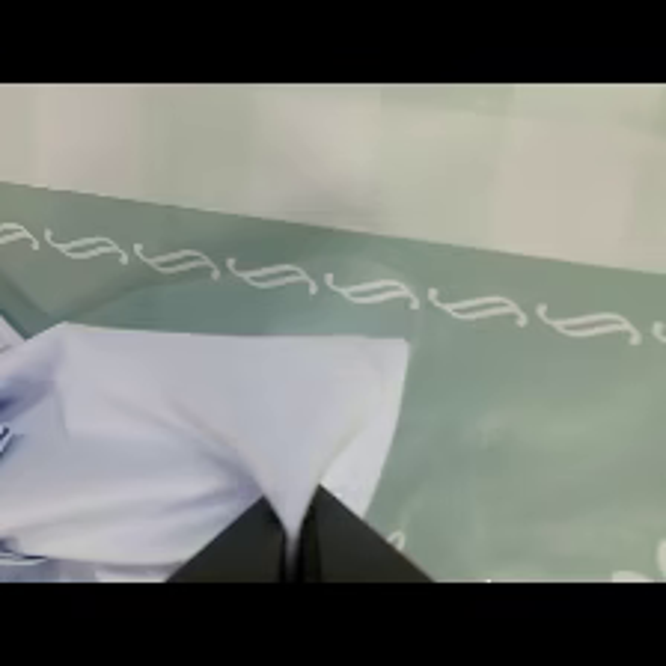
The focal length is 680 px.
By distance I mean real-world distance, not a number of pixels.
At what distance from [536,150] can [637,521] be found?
12.9 centimetres

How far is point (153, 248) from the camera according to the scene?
0.804 ft

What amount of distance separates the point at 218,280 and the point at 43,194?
7.2cm

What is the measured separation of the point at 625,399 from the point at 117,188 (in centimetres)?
18.6

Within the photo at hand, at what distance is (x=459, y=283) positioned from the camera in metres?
0.223

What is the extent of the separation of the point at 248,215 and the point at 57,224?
73mm

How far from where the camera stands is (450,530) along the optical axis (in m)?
0.251

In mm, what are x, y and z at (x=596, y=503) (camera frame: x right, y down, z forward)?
(105, 45, 234)

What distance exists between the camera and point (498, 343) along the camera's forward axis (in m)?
0.226

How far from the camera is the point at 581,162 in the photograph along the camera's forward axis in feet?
0.667

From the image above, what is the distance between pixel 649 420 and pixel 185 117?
181 millimetres

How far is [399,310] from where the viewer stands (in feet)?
0.758

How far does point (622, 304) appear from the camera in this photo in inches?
8.39

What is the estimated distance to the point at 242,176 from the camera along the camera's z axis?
228 millimetres

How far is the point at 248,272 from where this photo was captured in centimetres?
23.9

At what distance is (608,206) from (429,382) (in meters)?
0.077

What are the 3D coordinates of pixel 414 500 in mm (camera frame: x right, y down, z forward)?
(46, 48, 251)

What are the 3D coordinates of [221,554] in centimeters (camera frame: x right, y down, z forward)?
(-1.4, 3.8, 14.2)
